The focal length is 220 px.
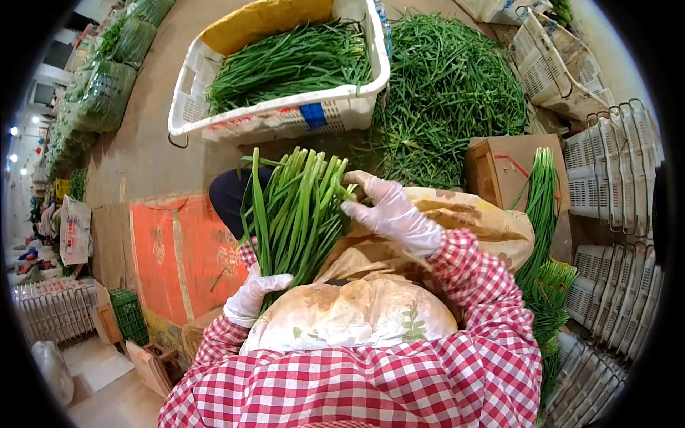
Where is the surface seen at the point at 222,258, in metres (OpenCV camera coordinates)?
(-0.504, 0.185, 0.863)

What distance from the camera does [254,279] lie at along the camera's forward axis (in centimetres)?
30.0

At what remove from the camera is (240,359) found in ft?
0.527

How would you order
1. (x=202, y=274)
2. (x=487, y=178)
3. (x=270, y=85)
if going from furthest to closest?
(x=202, y=274)
(x=270, y=85)
(x=487, y=178)

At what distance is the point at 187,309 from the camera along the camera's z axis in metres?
0.919

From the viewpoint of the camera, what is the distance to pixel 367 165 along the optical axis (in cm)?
78.1

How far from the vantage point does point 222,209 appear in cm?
40.5

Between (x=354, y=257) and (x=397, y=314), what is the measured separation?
13.6 cm

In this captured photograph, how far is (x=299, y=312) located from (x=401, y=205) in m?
0.171

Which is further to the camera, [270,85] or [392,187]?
[270,85]

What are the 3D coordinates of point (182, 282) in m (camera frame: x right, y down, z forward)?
(-0.817, 0.351, 0.913)

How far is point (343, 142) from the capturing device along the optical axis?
798mm

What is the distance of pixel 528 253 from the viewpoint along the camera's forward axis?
314 mm

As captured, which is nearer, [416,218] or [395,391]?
[395,391]

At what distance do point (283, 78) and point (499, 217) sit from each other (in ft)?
2.334

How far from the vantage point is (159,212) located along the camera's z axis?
3.094 ft

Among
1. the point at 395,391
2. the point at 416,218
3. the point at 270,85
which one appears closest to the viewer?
the point at 395,391

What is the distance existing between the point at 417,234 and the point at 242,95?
27.76 inches

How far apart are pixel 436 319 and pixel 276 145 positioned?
959 millimetres

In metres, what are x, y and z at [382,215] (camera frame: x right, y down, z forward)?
(0.057, -0.001, 0.263)

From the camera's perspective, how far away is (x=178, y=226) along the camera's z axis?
911mm

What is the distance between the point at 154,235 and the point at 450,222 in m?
1.410

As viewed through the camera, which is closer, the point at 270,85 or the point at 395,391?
the point at 395,391
